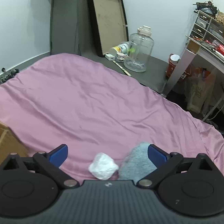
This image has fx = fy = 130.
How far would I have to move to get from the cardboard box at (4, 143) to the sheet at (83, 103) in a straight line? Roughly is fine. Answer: Approx. 22 centimeters.
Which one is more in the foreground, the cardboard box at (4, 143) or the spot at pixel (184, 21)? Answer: The cardboard box at (4, 143).
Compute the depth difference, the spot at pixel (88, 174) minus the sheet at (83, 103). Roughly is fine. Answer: Approx. -12 centimeters.
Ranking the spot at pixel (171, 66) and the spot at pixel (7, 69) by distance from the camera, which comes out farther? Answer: The spot at pixel (7, 69).
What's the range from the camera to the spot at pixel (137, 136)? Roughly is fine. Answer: Approx. 29 centimeters.
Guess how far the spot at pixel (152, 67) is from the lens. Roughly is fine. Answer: Approx. 66 centimeters.
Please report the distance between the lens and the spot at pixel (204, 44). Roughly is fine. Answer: Approx. 29 centimeters.
